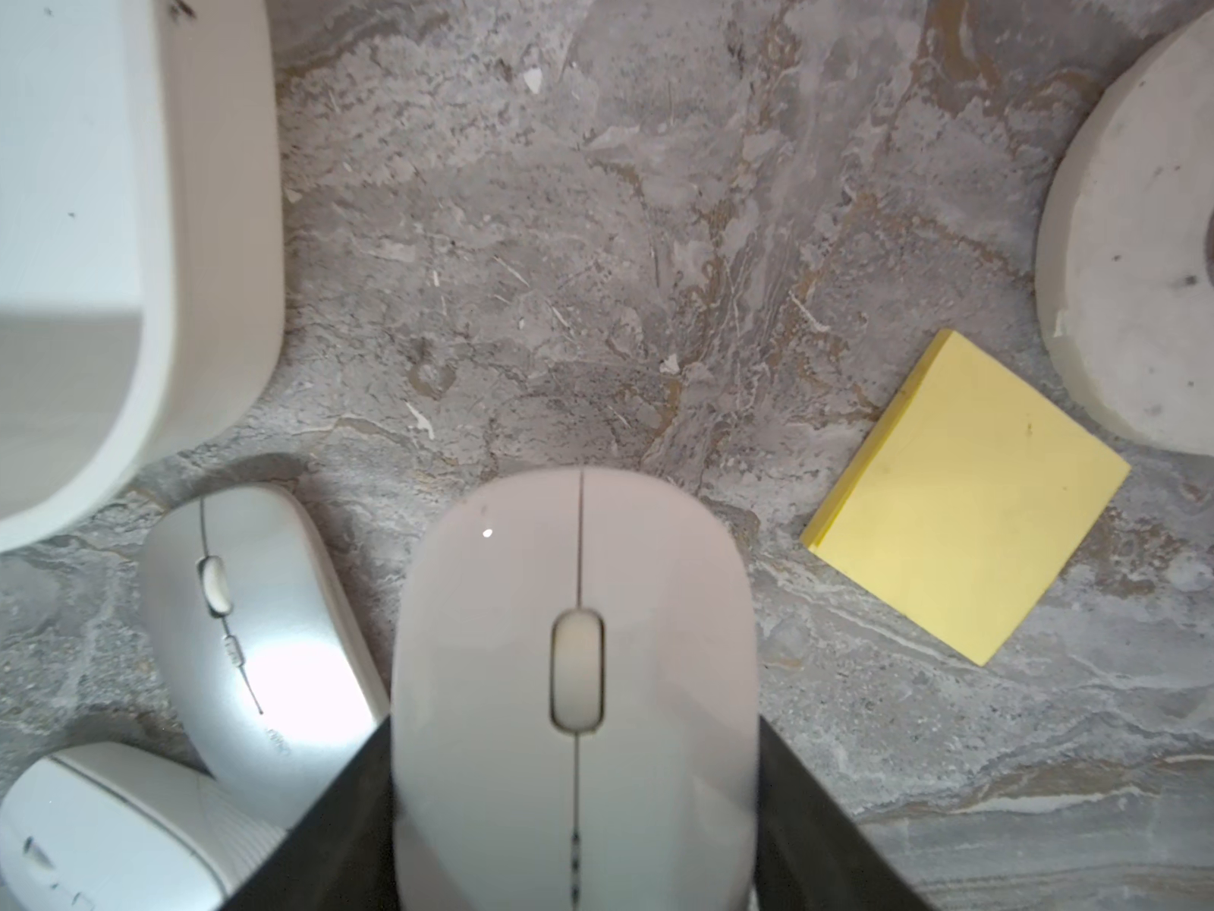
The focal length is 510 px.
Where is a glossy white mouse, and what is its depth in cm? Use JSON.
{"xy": [119, 830], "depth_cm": 15.7}
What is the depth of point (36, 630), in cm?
17.0
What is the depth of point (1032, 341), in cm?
16.4
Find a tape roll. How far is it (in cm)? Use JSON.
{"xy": [1166, 330], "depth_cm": 15.4}
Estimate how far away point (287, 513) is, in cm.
15.1
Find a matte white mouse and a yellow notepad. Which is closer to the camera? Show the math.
Matte white mouse: pixel (574, 723), depth ≈ 7.4 cm
Yellow notepad: pixel (964, 504), depth ≈ 16.3 cm
Compare the depths: 7.4 < 16.3
Closer: matte white mouse
